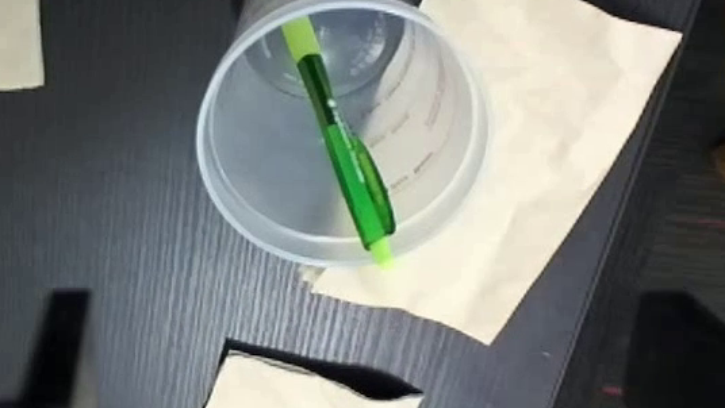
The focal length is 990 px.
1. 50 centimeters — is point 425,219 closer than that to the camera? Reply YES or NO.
YES
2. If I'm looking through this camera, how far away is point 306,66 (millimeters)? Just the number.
371
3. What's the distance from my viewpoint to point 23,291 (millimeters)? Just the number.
458
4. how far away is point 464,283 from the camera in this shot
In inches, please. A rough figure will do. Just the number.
19
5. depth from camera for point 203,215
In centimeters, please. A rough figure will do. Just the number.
45
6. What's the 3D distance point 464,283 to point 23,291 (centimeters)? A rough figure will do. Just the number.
21
